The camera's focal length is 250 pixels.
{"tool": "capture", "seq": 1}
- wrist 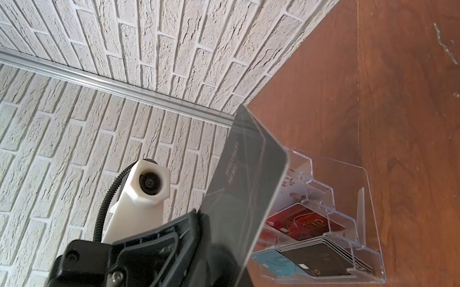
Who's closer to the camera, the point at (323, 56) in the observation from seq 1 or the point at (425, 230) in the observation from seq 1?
point at (425, 230) in the observation from seq 1
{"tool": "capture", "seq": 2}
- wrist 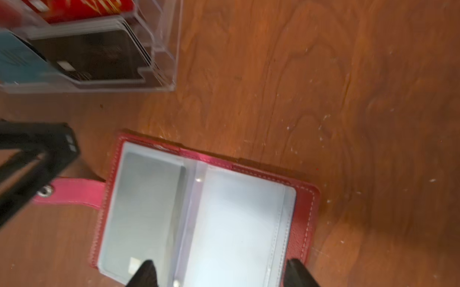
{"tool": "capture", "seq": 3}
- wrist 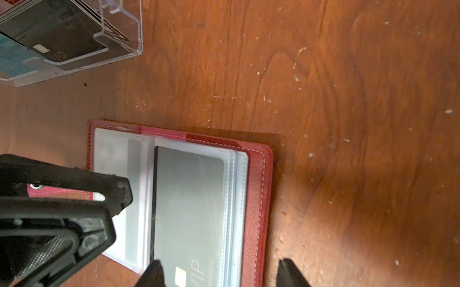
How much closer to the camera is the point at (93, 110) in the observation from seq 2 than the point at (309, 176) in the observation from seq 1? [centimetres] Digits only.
3.6
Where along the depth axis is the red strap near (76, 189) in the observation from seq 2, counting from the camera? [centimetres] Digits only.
20.2
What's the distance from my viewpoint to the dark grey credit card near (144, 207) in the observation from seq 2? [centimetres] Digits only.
18.5
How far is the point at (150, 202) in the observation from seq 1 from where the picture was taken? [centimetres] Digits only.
20.7
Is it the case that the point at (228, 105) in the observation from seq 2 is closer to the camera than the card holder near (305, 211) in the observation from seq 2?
no
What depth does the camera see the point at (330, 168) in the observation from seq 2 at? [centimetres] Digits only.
16.0
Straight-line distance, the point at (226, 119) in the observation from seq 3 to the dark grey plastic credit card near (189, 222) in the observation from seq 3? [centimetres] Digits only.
6.3
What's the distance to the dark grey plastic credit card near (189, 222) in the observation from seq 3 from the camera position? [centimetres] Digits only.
15.5
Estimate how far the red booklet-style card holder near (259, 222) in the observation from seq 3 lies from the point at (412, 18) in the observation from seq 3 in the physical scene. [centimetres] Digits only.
11.1
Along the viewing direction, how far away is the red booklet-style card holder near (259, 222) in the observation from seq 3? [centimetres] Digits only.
13.5
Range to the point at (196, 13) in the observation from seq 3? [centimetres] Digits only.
15.4
